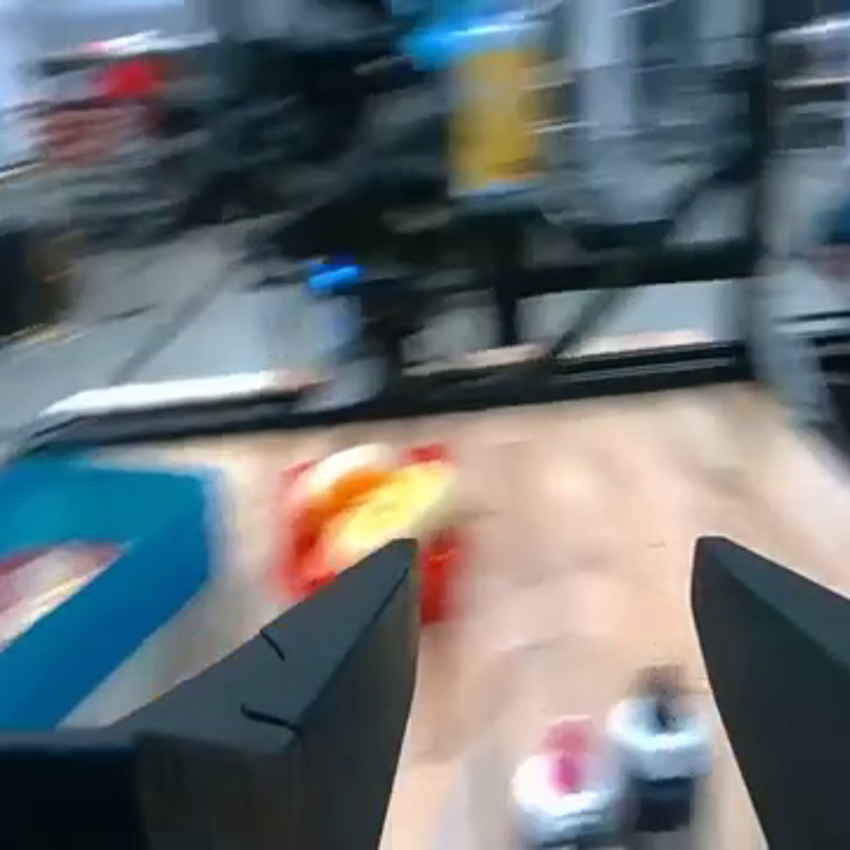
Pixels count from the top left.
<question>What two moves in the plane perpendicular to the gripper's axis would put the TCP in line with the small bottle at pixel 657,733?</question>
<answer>4.7 cm right, then 13.6 cm down</answer>
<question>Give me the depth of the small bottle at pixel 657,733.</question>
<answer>about 26.8 cm</answer>
